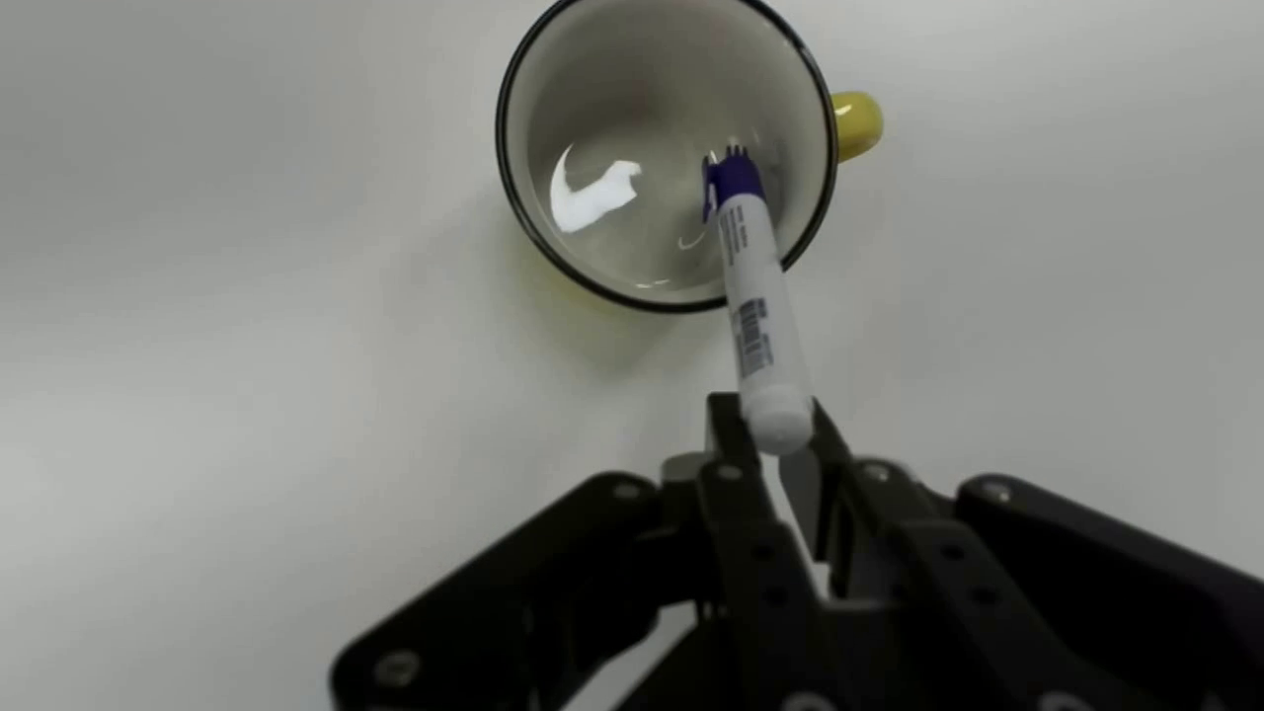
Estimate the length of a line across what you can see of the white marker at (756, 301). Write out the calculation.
True size ~ 1.4 cm
Endpoints: (728, 307), (788, 295)
Size in pixels = sqrt((788 - 728)**2 + (307 - 295)**2) = 61 px
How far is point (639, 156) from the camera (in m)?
0.277
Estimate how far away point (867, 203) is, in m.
0.302
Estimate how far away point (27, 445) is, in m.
0.255
